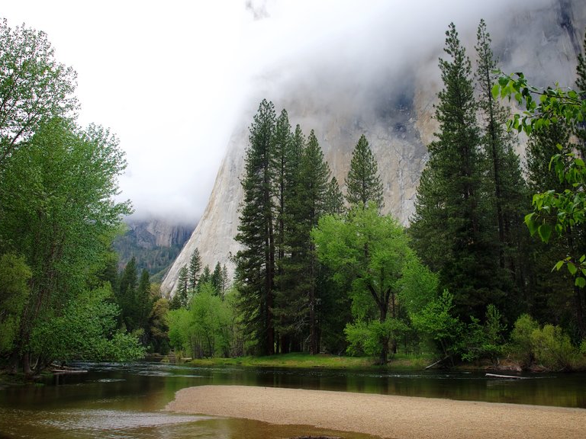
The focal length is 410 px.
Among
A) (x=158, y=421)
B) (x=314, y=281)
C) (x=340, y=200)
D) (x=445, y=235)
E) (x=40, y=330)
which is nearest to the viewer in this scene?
(x=158, y=421)

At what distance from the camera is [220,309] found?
2080 inches

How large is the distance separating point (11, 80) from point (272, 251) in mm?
29166

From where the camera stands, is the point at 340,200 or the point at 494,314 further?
the point at 340,200

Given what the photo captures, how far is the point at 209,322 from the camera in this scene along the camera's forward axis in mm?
52146

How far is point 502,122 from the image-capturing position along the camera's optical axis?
102 ft

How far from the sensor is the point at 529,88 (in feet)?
8.50

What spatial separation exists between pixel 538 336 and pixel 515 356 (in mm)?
3106

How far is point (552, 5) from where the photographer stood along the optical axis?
222ft

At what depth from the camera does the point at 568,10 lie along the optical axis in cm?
6677

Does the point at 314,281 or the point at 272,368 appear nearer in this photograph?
the point at 272,368

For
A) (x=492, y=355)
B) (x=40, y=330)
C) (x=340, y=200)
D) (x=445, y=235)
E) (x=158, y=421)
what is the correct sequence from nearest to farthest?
(x=158, y=421) → (x=40, y=330) → (x=492, y=355) → (x=445, y=235) → (x=340, y=200)

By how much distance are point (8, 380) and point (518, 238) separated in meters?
37.0

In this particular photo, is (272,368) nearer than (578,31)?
Yes

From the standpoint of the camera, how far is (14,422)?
10285 millimetres

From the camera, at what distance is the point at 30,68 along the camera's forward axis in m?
17.1

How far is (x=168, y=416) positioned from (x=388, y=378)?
13904 mm

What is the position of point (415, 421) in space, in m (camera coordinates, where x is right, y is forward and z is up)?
(2.90, 9.58, -4.78)

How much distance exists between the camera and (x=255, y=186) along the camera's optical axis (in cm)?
4493

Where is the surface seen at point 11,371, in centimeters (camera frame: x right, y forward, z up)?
(-1367, 2122, -742)

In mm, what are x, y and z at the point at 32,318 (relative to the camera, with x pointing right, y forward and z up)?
(-12539, 21000, -4823)

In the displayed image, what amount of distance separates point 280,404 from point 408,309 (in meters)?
20.4

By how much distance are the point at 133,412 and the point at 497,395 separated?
11635 mm
